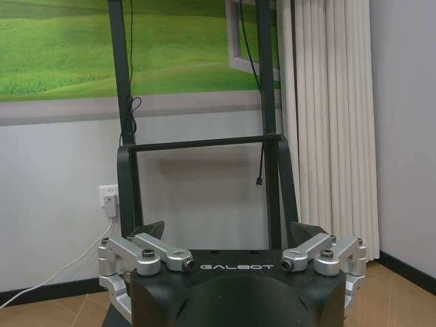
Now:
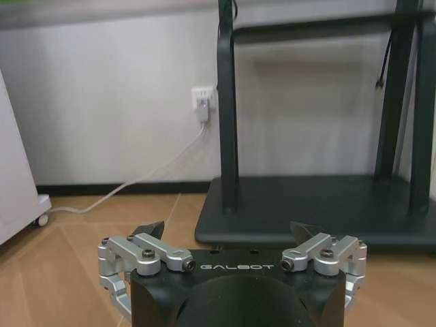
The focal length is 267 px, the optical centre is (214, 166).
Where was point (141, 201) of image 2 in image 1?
[40, 310]
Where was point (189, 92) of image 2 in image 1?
[95, 191]
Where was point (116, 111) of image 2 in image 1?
[16, 212]
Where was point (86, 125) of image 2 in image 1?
out of view
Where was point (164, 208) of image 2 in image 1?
[68, 314]
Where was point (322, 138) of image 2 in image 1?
[224, 223]
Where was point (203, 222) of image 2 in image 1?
out of view
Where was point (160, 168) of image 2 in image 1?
[66, 268]
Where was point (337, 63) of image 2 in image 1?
[228, 161]
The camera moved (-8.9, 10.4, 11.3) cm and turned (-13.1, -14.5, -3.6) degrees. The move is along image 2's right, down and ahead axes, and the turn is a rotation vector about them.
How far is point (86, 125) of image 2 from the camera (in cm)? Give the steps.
In image 1: out of view, so can't triangulate
Estimated depth ≈ 108.3 cm
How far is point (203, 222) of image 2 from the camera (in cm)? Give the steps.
In image 1: out of view, so can't triangulate
Estimated depth ≈ 75.4 cm
